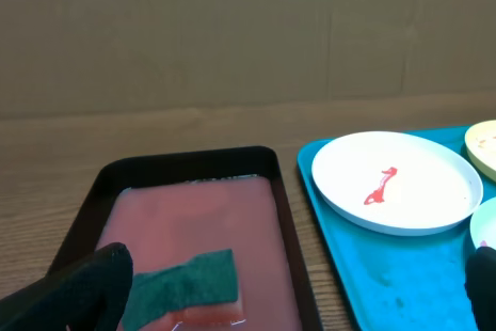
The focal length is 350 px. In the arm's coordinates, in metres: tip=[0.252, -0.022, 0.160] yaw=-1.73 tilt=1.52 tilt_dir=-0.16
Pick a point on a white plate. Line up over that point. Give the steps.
White plate: at (399, 185)
Where the gripper would land: below the image
Error right in the image ≈ 0.116 m
Error up in the image ≈ 0.257 m
Image right, in the arm's axes = (cos(yaw), sin(yaw)) = (cos(-1.73), sin(-1.73)) = (-0.159, -0.987)
Image up, in the arm's axes = (-sin(yaw), cos(yaw)) = (0.987, -0.159)
Move = error right * image right + error up * image up = 0.116 * (-0.159, -0.987) + 0.257 * (0.987, -0.159) = (0.235, -0.155) m
New position = tip + move = (0.252, -0.022) + (0.235, -0.155) = (0.487, -0.177) m
Length of the move = sqrt(0.235^2 + (-0.155)^2) = 0.282 m
Lined up to begin with (within 0.02 m)? 0.282 >= 0.02, so no
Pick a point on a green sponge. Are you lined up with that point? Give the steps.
Green sponge: at (197, 283)
Where the gripper would land: below the image
Error right in the image ≈ -0.074 m
Error up in the image ≈ 0.107 m
Image right, in the arm's axes = (cos(yaw), sin(yaw)) = (cos(-1.73), sin(-1.73)) = (-0.159, -0.987)
Image up, in the arm's axes = (-sin(yaw), cos(yaw)) = (0.987, -0.159)
Move = error right * image right + error up * image up = -0.074 * (-0.159, -0.987) + 0.107 * (0.987, -0.159) = (0.117, 0.056) m
New position = tip + move = (0.252, -0.022) + (0.117, 0.056) = (0.369, 0.034) m
Length of the move = sqrt(0.117^2 + 0.056^2) = 0.130 m
Lined up (within 0.02 m)? 0.130 >= 0.02, so no
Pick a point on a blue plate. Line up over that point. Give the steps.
Blue plate: at (401, 272)
Where the gripper would land: below the image
Error right in the image ≈ 0.090 m
Error up in the image ≈ 0.139 m
Image right, in the arm's axes = (cos(yaw), sin(yaw)) = (cos(-1.73), sin(-1.73)) = (-0.159, -0.987)
Image up, in the arm's axes = (-sin(yaw), cos(yaw)) = (0.987, -0.159)
Move = error right * image right + error up * image up = 0.090 * (-0.159, -0.987) + 0.139 * (0.987, -0.159) = (0.123, -0.111) m
New position = tip + move = (0.252, -0.022) + (0.123, -0.111) = (0.375, -0.133) m
Length of the move = sqrt(0.123^2 + (-0.111)^2) = 0.166 m
Lined up to begin with (within 0.02 m)? 0.166 >= 0.02, so no
